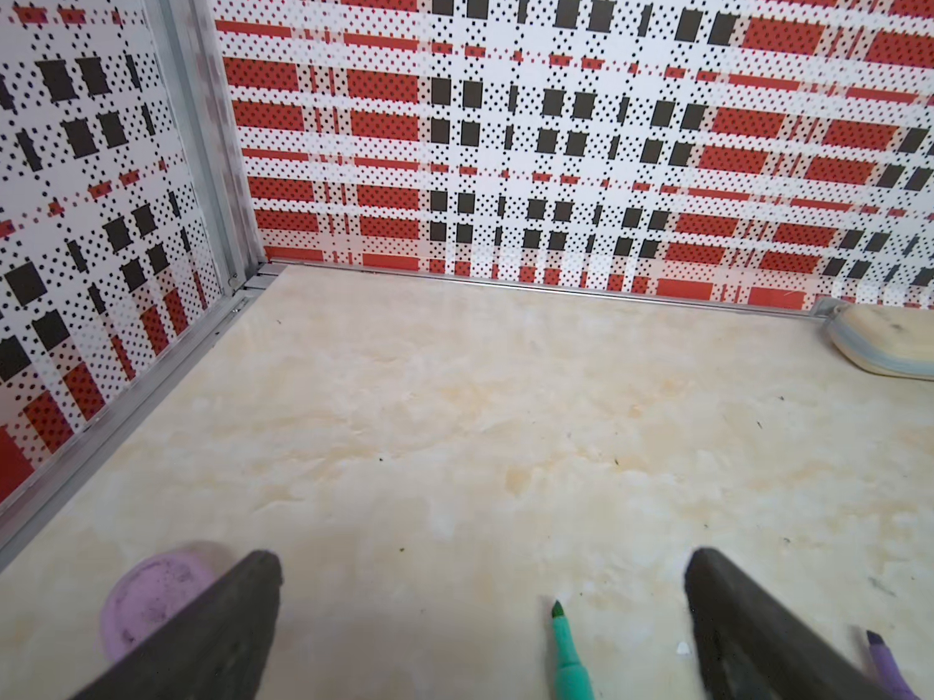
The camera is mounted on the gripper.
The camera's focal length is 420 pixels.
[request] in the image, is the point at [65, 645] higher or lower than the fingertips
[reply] Lower.
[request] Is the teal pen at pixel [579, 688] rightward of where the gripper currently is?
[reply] Yep.
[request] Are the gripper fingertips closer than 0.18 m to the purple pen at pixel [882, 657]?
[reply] Nope.
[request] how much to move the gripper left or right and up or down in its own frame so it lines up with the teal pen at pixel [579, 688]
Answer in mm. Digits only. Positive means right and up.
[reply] (41, -111)
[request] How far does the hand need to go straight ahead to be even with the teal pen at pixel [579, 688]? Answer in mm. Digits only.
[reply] 30
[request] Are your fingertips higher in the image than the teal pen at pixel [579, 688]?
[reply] Yep.
